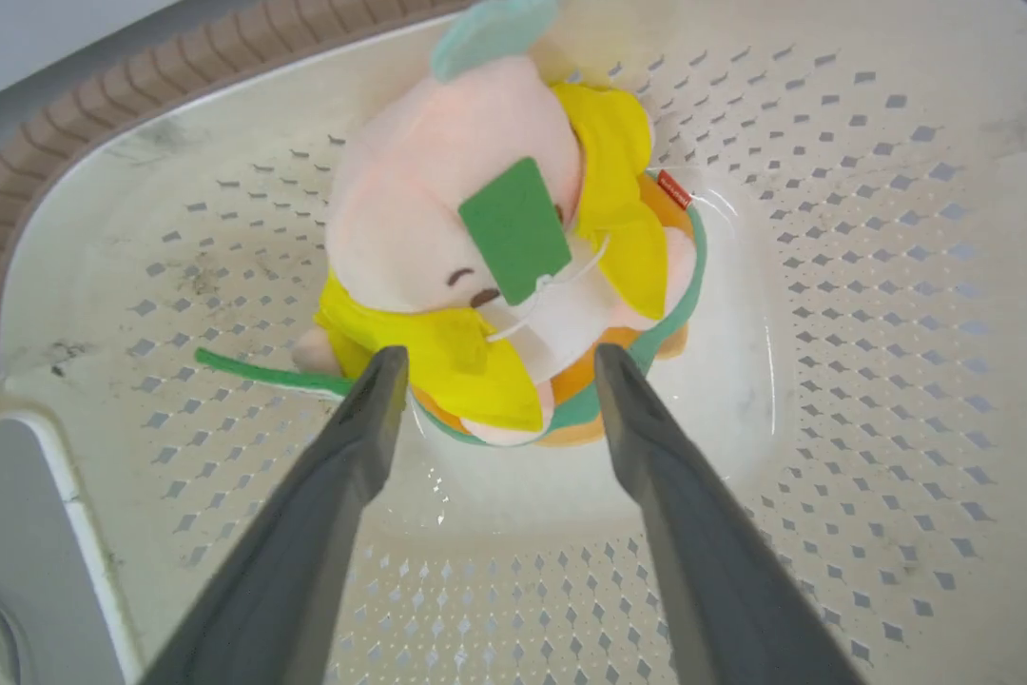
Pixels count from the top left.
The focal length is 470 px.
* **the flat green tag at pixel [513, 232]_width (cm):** 2
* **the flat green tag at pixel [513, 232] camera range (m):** 0.11
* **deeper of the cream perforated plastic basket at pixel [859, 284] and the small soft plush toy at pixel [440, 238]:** cream perforated plastic basket
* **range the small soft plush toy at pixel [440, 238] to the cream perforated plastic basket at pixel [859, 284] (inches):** 7
